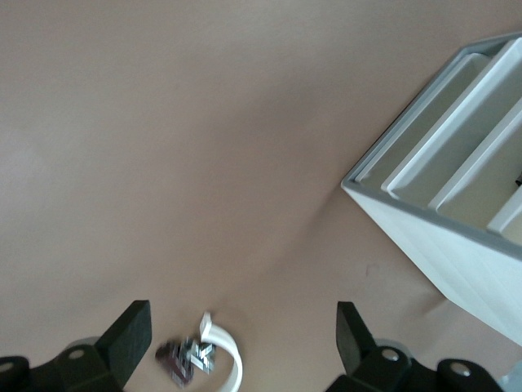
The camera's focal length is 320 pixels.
How should the TCP move, along its own three axes, to reach the white curved clip? In cm, please. A rough figure will do.
Answer: Left: 6 centimetres, down: 15 centimetres, forward: 27 centimetres
